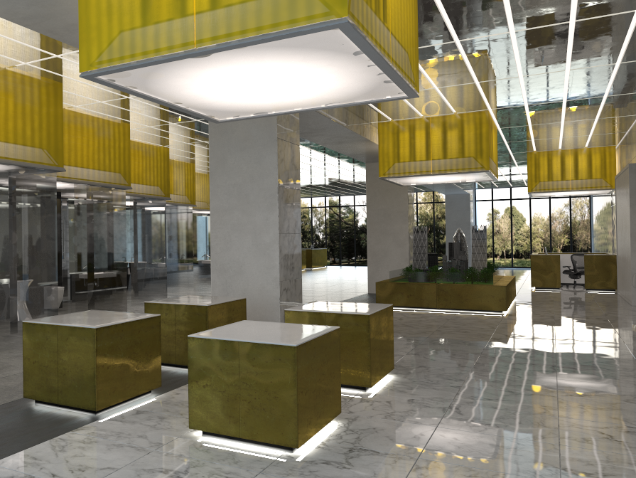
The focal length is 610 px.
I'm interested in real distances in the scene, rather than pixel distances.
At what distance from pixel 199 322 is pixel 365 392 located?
2824mm

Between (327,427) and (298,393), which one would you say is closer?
(298,393)

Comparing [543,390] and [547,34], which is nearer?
[543,390]

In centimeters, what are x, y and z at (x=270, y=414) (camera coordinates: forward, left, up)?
(644, 50, -183)

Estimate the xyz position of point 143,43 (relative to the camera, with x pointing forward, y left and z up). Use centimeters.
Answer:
(623, 180, 209)

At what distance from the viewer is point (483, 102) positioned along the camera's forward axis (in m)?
18.2

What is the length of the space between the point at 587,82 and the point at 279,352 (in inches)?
515

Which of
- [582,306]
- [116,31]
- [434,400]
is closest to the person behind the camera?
[116,31]

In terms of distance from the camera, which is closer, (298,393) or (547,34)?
(298,393)

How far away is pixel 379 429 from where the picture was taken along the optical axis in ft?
24.8

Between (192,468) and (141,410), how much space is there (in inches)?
83.0

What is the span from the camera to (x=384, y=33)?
6.92 meters

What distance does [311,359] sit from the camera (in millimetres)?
6794

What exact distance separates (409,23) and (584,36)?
5869 millimetres

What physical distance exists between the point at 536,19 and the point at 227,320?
24.0ft

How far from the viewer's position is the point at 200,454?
6.22 metres

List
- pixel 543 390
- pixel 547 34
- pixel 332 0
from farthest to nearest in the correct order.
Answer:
pixel 547 34 → pixel 543 390 → pixel 332 0

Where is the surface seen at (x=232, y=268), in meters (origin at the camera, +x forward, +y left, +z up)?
(13.25, 1.83, -0.65)

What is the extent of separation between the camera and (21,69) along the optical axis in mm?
11647

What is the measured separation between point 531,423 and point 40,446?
5.79 m

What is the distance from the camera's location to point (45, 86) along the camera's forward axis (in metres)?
12.4

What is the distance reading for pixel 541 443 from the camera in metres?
7.43

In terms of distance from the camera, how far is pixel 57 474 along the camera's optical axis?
537cm
